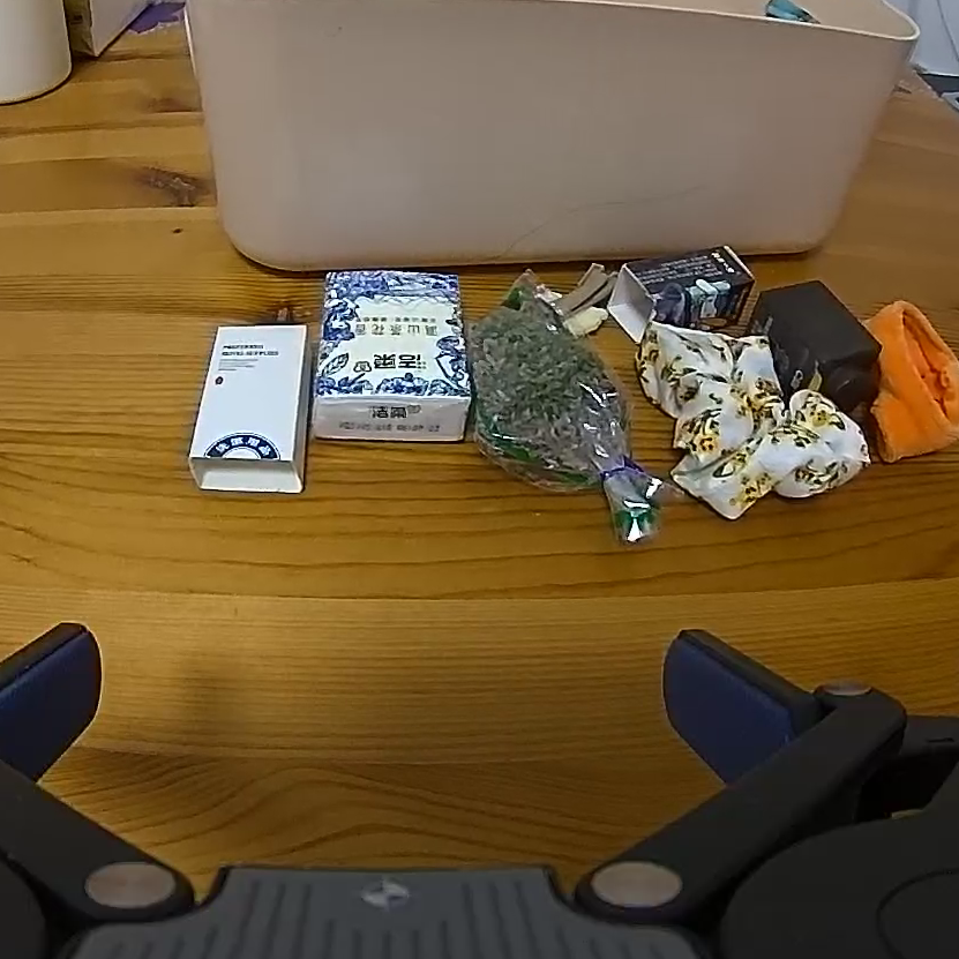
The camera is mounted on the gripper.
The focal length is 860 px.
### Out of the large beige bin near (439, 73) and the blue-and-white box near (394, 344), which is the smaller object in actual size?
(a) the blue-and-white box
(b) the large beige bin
a

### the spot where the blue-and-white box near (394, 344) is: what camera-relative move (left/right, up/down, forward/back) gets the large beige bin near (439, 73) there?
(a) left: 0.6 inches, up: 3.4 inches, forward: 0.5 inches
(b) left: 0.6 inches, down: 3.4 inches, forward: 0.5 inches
b

